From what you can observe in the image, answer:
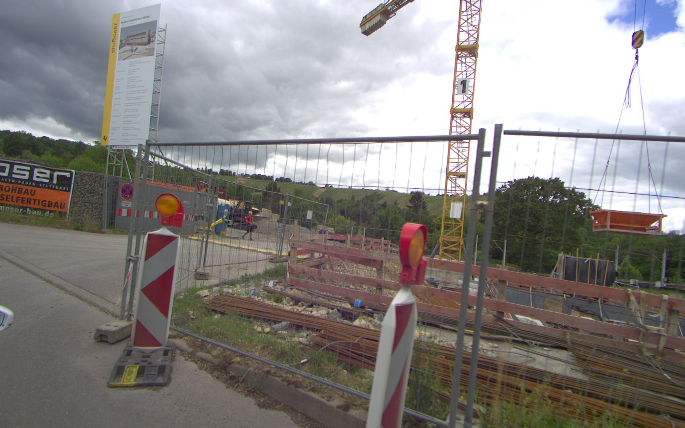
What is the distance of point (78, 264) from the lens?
6746 millimetres

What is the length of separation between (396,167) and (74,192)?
13757 millimetres

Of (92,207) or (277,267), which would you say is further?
(92,207)

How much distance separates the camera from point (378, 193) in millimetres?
2433

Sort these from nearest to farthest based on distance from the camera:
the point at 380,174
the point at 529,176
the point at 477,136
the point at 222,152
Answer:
the point at 477,136, the point at 380,174, the point at 222,152, the point at 529,176

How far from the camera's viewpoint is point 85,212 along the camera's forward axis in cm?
1206

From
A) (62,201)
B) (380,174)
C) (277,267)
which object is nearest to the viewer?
(380,174)

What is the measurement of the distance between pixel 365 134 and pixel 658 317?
16.5 ft

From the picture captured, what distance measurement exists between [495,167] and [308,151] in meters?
1.36

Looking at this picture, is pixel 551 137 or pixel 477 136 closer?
pixel 551 137

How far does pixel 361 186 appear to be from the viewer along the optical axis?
2483mm

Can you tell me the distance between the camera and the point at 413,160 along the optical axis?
7.77ft

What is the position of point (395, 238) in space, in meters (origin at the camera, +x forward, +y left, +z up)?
(74.67, -10.89, -2.95)

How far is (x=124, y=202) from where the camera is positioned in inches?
499

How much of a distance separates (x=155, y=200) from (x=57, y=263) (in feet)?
14.8

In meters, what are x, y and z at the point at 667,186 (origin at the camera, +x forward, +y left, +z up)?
(1.75, -1.61, 0.18)

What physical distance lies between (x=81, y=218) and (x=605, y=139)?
14662 millimetres

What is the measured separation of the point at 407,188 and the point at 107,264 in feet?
23.2

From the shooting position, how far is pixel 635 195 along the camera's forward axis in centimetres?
184

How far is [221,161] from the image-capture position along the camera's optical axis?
3.17 meters

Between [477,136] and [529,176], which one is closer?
[477,136]

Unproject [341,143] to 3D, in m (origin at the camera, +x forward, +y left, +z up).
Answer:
(2.58, 0.02, 0.57)

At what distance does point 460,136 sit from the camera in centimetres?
218
